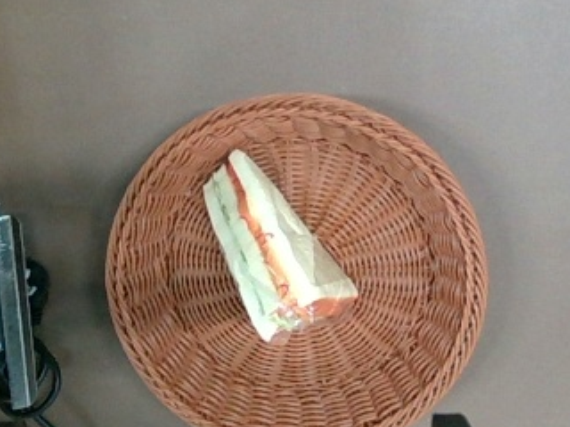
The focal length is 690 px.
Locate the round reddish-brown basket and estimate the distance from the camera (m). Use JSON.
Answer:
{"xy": [408, 347], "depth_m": 0.570}

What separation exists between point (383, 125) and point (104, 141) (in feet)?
0.766

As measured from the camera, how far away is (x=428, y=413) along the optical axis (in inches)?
23.67

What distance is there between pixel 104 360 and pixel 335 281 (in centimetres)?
24.2

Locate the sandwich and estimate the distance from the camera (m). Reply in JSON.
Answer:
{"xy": [271, 249], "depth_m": 0.478}

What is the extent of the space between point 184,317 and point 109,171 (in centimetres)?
13.7

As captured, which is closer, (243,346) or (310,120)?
(310,120)

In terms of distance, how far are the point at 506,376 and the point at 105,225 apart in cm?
36.6

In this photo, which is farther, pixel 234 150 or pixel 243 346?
pixel 243 346

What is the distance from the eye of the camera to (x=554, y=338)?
1.892ft

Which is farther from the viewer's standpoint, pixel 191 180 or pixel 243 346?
pixel 243 346

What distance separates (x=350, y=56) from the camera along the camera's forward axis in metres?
0.539

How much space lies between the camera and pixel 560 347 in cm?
57.8

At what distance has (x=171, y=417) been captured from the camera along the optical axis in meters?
0.628

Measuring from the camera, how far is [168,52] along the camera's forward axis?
553mm

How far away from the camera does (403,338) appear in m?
0.575

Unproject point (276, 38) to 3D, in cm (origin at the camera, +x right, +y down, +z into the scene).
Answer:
(-0.6, -13.8, 54.1)

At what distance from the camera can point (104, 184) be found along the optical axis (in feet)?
1.914

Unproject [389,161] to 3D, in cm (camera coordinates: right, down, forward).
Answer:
(8.0, -4.1, 52.7)
